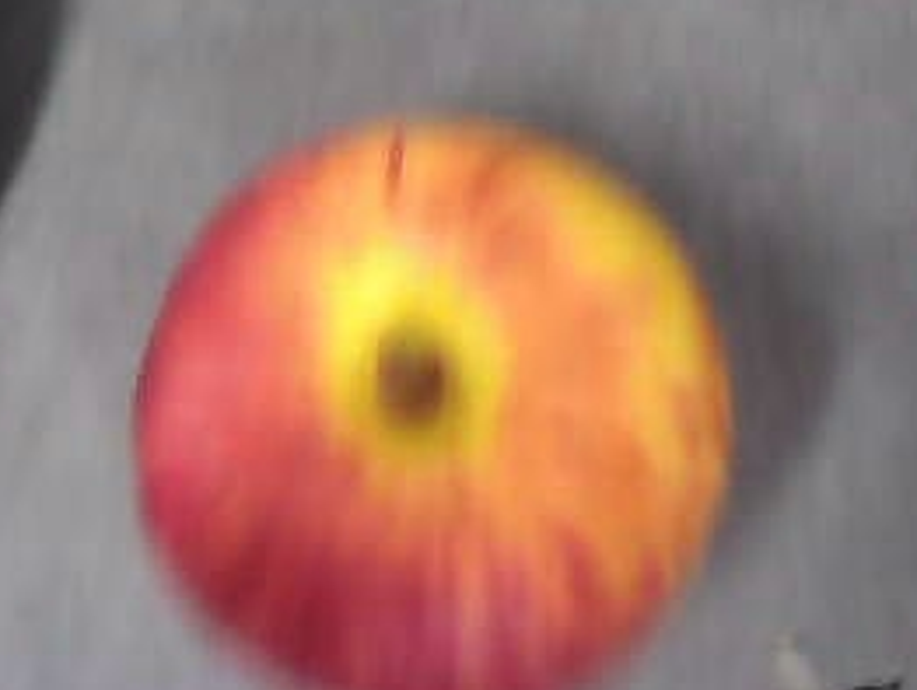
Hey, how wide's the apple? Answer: 0.073 m.
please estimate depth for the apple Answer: 0.184 m.
